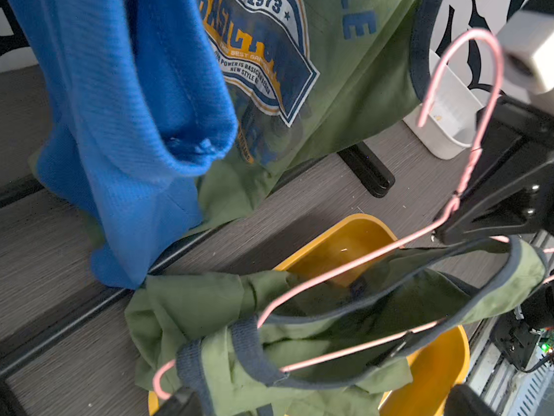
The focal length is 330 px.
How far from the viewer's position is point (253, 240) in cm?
48.1

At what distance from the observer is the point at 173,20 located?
10.7cm

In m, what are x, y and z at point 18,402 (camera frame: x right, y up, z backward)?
(-0.246, -0.177, -0.348)

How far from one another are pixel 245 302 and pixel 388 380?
0.642 feet

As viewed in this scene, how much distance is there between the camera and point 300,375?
25.3 cm

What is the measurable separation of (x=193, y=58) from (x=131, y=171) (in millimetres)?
40

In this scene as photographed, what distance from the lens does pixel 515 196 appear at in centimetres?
20.5

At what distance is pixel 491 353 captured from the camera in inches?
19.31

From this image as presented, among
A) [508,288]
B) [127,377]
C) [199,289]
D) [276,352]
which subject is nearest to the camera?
[508,288]

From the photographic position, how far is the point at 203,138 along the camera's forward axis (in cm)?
13.0

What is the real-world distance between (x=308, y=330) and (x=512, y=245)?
16.6 cm

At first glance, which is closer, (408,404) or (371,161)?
(408,404)

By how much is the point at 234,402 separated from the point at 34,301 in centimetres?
27.9

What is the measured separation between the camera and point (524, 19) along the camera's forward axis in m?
0.159

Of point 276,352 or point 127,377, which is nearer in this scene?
point 276,352

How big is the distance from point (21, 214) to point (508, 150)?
50.7cm

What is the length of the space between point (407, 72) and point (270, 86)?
140mm

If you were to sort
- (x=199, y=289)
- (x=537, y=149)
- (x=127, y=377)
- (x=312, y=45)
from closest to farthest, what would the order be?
1. (x=537, y=149)
2. (x=312, y=45)
3. (x=199, y=289)
4. (x=127, y=377)

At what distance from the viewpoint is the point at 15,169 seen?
0.453 m

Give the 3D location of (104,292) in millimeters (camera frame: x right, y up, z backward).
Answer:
(-184, -86, -382)

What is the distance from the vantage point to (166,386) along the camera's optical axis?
0.974 ft

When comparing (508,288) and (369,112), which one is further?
(369,112)

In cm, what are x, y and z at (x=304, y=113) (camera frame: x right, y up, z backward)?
(2.9, 8.6, -32.3)
